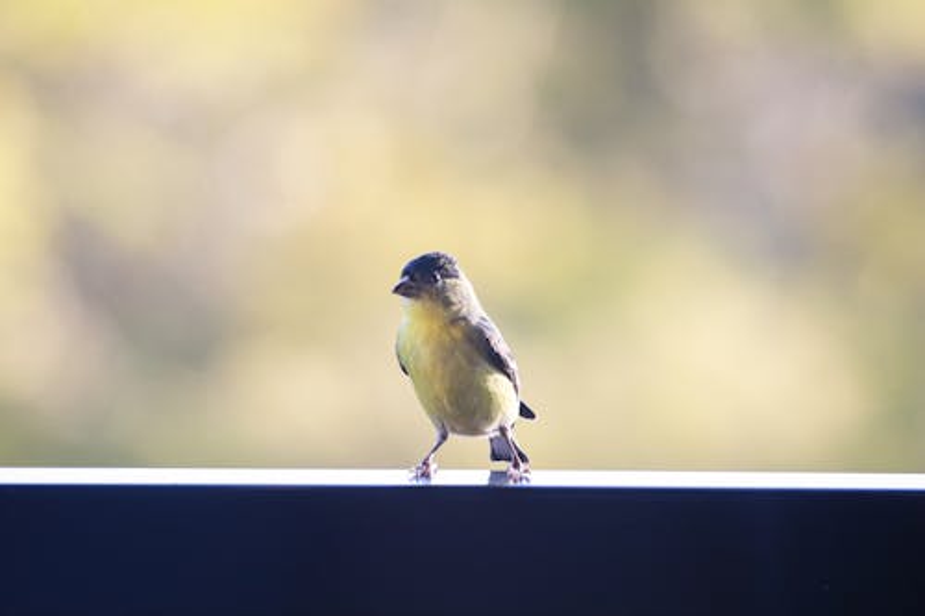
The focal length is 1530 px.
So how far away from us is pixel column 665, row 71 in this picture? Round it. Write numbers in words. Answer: Twenty-nine inches
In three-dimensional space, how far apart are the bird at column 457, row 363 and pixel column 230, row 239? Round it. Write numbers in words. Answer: Eight inches
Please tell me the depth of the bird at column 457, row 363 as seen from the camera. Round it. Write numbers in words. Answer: Twenty-three inches
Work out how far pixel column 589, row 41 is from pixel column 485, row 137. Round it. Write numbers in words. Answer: Three inches
